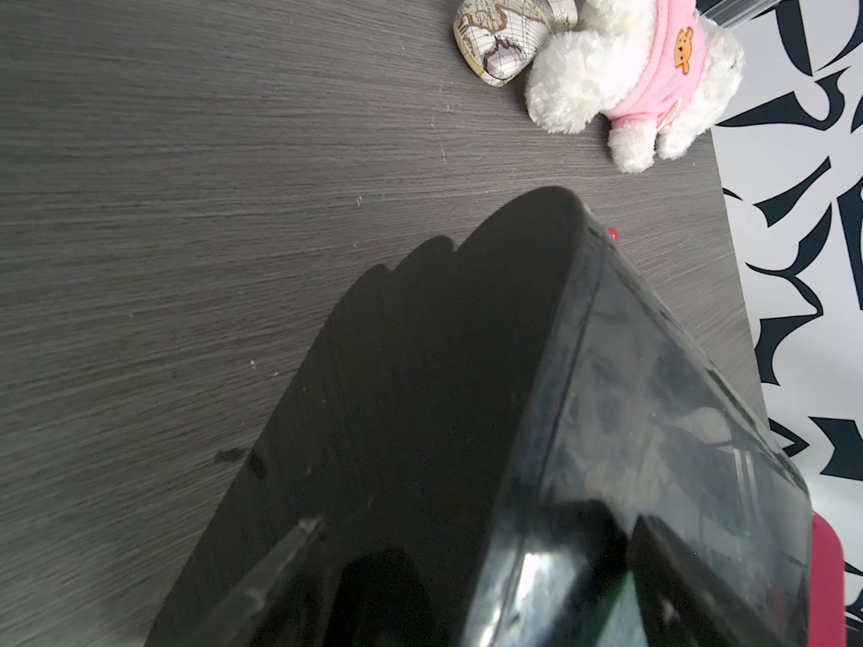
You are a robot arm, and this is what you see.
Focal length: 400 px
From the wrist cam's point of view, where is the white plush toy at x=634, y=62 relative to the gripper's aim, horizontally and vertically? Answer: Move 14.9 cm right and 11.5 cm up.
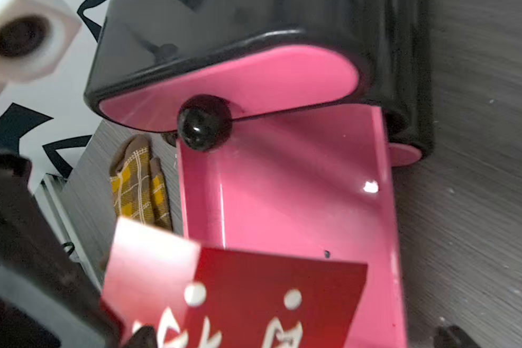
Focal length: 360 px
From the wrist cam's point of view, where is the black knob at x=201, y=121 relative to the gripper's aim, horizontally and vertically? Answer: Move 5.6 cm left and 1.5 cm up.
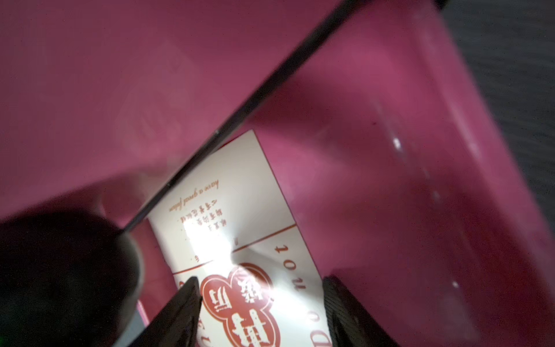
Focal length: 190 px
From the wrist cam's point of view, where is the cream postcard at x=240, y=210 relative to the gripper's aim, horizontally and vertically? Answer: Move 1.7 cm left and 2.1 cm up.
